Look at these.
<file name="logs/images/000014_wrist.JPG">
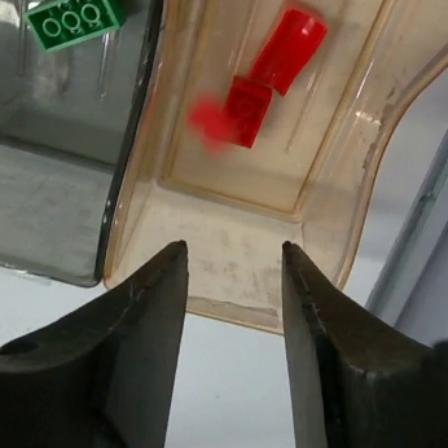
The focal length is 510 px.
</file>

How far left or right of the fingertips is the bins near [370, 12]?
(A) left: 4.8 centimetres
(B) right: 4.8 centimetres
B
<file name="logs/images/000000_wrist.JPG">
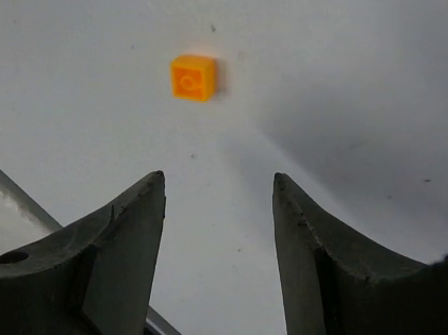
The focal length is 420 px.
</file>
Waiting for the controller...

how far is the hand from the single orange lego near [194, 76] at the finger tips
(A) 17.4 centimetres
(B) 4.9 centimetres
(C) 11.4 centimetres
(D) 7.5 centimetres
B
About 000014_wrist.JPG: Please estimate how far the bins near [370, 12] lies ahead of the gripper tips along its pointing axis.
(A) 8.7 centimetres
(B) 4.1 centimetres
A
